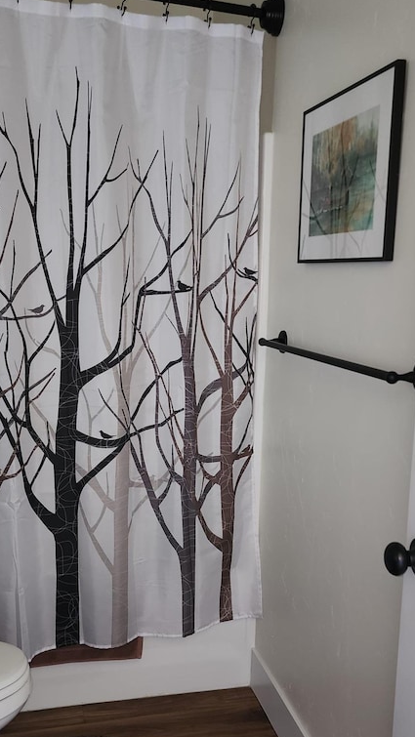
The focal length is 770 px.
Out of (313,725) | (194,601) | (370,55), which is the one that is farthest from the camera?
(194,601)

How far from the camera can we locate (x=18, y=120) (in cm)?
201

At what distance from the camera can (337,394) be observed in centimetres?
182

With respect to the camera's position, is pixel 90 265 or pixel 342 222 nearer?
pixel 342 222

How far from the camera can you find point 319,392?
6.34 ft

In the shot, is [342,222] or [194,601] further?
[194,601]

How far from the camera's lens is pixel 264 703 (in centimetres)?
236

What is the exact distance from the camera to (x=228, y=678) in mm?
2500

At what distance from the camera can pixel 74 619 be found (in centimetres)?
222

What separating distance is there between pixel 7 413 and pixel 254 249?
83 centimetres

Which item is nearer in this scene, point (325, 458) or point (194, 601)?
point (325, 458)

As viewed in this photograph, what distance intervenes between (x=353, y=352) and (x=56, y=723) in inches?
58.6

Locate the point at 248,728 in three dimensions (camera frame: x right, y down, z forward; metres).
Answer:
(0.13, 1.10, 2.27)

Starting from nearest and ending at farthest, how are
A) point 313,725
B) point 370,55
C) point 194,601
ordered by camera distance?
1. point 370,55
2. point 313,725
3. point 194,601

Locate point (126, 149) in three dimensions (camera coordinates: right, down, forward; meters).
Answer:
(-0.21, -0.57, 2.09)

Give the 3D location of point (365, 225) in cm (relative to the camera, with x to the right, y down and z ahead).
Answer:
(33, -30, 164)

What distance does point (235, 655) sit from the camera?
2497mm

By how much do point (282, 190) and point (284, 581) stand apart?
1.11 m

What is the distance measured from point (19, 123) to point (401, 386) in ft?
3.90

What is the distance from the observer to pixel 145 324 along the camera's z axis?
2164mm

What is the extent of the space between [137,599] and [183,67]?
1508 mm

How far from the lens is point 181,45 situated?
6.92 ft

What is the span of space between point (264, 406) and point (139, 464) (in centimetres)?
43
